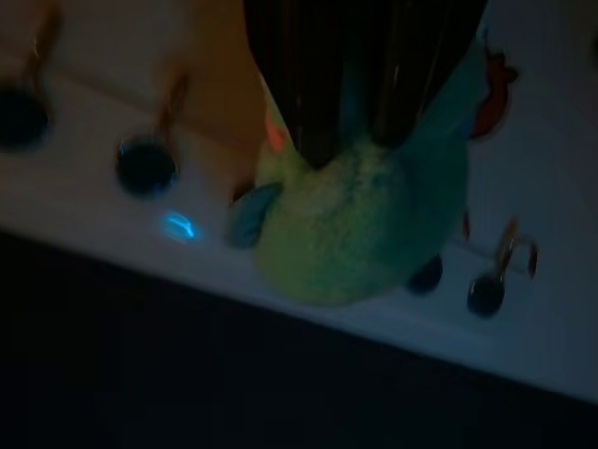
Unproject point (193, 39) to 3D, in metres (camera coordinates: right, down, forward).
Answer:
(-0.033, -0.058, 0.155)

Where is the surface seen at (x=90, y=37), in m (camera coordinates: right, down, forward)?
(-0.062, -0.056, 0.146)

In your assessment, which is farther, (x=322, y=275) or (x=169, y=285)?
(x=169, y=285)

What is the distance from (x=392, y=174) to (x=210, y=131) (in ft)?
0.281

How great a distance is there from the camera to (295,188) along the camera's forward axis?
0.105 m

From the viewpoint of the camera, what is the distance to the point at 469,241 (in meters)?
0.208

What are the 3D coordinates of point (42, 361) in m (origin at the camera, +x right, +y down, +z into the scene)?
(-0.086, 0.046, 0.165)

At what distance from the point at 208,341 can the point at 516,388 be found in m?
0.157

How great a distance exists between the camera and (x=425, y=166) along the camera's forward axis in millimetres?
105

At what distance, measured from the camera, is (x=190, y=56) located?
0.156 m

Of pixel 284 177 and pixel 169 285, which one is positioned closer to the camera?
pixel 284 177

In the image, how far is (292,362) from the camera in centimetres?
19.6

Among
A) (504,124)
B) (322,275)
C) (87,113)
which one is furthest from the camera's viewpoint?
(504,124)

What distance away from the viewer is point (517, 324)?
0.753 ft

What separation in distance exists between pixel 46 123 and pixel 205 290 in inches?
2.94

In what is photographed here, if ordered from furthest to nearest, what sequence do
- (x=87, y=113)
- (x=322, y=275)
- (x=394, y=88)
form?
1. (x=87, y=113)
2. (x=322, y=275)
3. (x=394, y=88)

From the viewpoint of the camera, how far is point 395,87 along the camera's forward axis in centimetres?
7.9

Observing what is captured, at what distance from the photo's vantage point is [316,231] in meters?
0.104

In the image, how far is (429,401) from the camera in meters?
0.224

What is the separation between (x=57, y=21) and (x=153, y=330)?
10.3 cm

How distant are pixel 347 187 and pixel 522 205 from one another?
0.147 meters

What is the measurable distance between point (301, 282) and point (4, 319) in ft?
0.353

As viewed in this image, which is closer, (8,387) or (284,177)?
(284,177)
